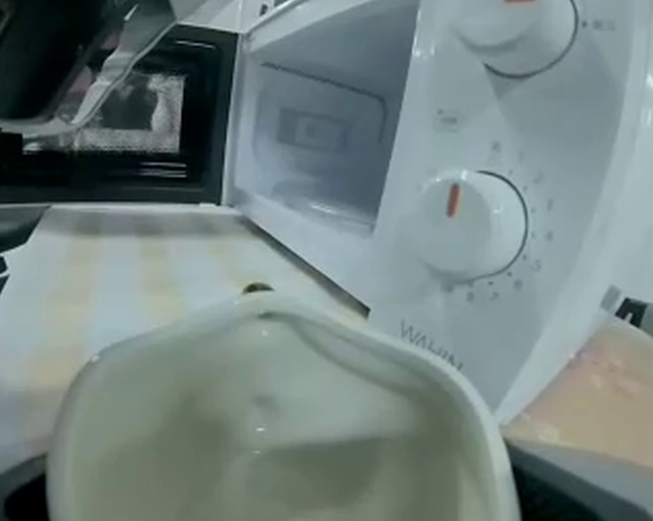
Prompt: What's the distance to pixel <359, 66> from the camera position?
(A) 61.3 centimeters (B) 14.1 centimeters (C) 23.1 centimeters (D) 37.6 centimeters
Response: D

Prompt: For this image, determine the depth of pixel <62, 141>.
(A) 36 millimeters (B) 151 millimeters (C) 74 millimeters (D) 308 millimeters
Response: D

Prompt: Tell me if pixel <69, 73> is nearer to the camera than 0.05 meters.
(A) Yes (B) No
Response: B

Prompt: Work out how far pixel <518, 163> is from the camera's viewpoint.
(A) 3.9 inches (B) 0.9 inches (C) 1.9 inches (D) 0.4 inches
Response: A

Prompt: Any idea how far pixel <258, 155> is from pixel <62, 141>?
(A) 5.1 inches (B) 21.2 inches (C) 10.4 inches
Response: C

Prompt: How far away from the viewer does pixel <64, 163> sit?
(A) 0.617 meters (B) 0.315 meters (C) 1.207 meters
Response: B

